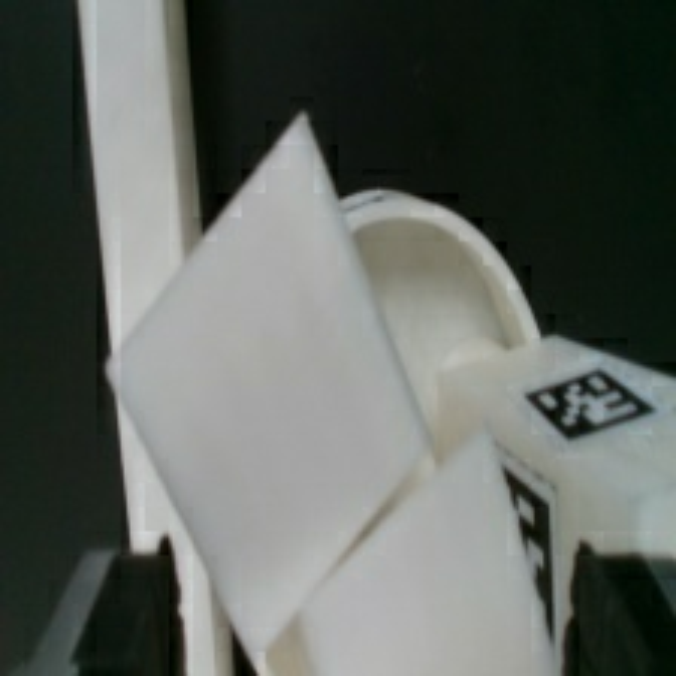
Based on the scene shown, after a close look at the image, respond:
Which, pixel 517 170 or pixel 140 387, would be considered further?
pixel 517 170

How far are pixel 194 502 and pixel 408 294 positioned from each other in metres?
0.099

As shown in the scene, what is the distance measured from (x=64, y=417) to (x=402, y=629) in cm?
13.2

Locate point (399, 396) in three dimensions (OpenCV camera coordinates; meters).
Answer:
(0.009, 0.006, 0.075)

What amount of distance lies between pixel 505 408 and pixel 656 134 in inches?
4.02

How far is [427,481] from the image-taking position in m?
0.076

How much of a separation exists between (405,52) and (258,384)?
4.29 inches

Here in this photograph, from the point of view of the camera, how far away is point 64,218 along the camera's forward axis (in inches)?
5.94

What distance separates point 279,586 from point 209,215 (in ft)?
0.324

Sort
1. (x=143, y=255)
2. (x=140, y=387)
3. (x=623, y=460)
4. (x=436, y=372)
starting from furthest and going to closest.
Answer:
(x=436, y=372) → (x=143, y=255) → (x=623, y=460) → (x=140, y=387)

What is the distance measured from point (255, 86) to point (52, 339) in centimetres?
8.0

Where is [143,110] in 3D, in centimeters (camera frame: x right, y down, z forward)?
(-5.1, -3.2, 12.3)

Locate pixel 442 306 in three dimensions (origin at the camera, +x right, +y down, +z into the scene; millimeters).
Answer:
(34, -5, 161)

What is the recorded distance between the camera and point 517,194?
0.553 ft

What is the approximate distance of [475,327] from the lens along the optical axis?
16.2 centimetres

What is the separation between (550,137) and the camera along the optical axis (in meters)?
0.168

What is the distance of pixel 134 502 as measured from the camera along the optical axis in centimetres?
13.4

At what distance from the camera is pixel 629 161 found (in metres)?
0.172

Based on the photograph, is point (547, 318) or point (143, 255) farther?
point (547, 318)

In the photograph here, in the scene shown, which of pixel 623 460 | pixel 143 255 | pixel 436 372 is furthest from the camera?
pixel 436 372

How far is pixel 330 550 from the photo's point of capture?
75mm

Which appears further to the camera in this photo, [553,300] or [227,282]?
[553,300]

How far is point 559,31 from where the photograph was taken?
16.4cm
